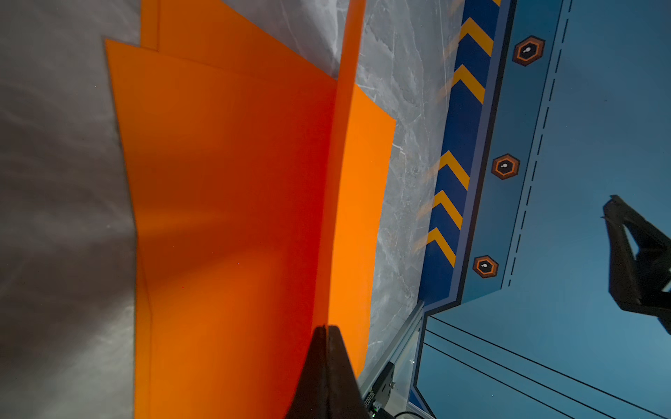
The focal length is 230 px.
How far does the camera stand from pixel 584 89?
393 millimetres

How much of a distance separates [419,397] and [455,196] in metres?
0.502

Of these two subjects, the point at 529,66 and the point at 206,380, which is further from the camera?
the point at 529,66

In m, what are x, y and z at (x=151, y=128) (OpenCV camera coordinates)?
(-0.064, -0.026, 0.085)

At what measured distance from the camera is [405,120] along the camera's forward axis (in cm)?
28.3

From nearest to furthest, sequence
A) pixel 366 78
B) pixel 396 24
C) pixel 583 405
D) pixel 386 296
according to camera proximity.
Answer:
pixel 366 78 < pixel 396 24 < pixel 386 296 < pixel 583 405

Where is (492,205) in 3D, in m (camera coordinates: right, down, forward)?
(0.338, 0.000, 0.483)

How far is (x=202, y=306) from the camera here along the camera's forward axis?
113 millimetres

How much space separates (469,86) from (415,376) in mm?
671

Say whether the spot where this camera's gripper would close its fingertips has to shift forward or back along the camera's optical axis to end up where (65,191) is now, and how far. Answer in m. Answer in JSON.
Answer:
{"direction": "back", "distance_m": 0.024}

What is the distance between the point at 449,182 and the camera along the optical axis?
52.7 centimetres

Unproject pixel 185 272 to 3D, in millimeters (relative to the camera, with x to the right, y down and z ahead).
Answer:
(-63, 27, 104)

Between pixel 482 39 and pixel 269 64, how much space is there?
0.545 metres

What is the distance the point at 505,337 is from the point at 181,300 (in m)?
0.622

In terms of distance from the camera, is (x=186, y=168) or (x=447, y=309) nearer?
(x=186, y=168)

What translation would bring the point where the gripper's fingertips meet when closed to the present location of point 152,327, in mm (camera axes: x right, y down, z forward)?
(-73, -3, 2)

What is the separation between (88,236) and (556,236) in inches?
24.07

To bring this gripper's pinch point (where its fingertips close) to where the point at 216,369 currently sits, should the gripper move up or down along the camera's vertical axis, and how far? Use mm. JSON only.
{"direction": "down", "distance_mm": 31}

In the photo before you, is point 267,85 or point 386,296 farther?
point 386,296

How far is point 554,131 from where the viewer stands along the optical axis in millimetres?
419

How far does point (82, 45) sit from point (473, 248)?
0.602 metres

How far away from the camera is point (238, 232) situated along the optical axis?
122 millimetres

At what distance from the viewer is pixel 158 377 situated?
4.01 inches

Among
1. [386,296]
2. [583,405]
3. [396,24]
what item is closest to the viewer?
[396,24]

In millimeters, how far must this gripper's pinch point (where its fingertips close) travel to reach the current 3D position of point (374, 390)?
341

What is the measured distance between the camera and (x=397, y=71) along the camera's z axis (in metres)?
0.242

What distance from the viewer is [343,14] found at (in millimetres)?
160
